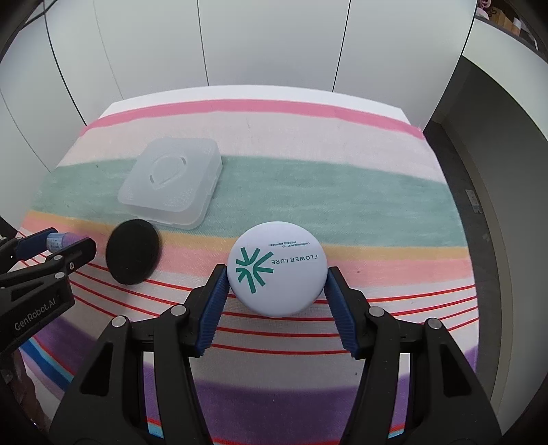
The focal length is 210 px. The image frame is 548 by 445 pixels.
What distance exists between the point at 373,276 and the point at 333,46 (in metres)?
0.69

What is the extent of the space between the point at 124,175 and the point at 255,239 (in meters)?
0.18

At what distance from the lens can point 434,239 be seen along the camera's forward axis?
6.24 inches

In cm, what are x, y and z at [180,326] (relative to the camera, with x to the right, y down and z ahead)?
(-3.5, 4.1, 6.6)

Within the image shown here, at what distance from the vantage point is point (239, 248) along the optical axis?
0.376 feet

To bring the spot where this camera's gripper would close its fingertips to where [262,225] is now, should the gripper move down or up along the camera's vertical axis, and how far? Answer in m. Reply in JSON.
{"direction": "up", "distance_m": 0.031}

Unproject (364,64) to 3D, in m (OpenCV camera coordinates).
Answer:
(0.298, -0.506, 0.520)

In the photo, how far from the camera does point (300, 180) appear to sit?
18.4 cm

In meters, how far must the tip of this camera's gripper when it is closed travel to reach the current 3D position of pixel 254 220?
0.05

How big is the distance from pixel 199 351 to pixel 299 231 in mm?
81

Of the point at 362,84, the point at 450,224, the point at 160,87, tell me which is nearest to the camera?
the point at 450,224

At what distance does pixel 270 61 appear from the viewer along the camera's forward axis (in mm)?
571

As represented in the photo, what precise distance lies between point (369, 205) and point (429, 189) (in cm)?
9.2

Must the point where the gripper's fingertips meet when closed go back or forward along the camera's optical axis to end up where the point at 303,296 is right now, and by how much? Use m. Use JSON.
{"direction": "back", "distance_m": 0.028}

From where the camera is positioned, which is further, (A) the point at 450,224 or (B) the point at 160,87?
(B) the point at 160,87

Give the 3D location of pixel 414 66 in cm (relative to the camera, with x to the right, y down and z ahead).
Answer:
(47.9, -51.3, 46.3)

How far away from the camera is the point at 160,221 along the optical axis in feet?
0.48

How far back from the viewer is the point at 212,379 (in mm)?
104

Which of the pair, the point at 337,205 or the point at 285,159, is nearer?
the point at 337,205

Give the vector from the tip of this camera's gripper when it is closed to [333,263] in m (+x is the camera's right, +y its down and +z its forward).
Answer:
(0.042, -0.002, 0.019)

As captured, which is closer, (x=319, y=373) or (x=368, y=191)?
(x=319, y=373)

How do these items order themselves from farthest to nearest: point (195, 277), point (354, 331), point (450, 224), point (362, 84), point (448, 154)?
point (448, 154) > point (362, 84) > point (450, 224) > point (195, 277) > point (354, 331)

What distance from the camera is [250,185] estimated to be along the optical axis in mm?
180

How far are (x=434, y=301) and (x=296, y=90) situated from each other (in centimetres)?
31.1

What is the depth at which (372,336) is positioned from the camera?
0.06 m

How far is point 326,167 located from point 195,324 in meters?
0.17

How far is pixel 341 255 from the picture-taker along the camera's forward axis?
0.496ft
